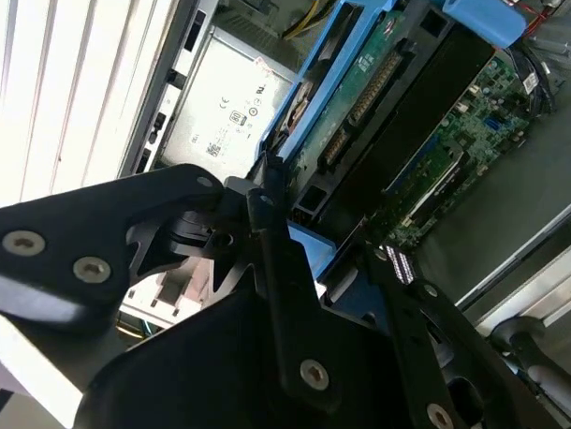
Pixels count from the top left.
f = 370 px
Input: At what distance from the camera does the spot at x=187, y=188 appear? No need to be exact.
Output: 10 cm
Input: I want to know how far the spot at x=187, y=188 is from the spot at x=401, y=240. No need to be exact.
Output: 45 cm
Input: Please report the distance between the lens and the spot at x=491, y=265. No need to be exact.
Output: 35 cm
Input: If you measured straight from the spot at x=19, y=349 to the spot at x=456, y=154 with a ruler, what would you get? No need to be exact.
Output: 39 cm
Input: Tell me the distance from the viewpoint to the spot at x=19, y=349. No need to be exact.
Output: 6 cm
